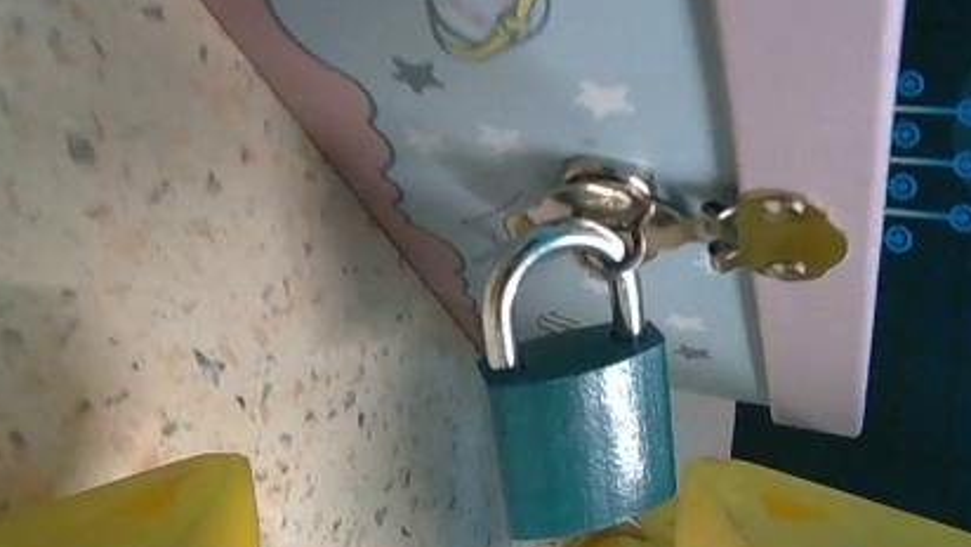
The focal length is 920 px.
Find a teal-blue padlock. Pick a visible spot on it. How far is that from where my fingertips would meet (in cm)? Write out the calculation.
Where the fingertips would meet: at (464, 503), depth ≈ 9.3 cm
Teal-blue padlock: at (580, 401), depth ≈ 11.8 cm
Forward = object depth − fingertip depth = 11.8 − 9.3 = 2.5 cm
Right of the fingertips ≈ 1.5 cm
Down from the fingertips ≈ -0.4 cm
Straight-line distance = √(forward² + right² + down²) = √(2.5² + 1.5² + (-0.4)²) = 2.9 cm
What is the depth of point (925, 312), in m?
0.618
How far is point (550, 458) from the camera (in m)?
0.119
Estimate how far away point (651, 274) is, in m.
0.138
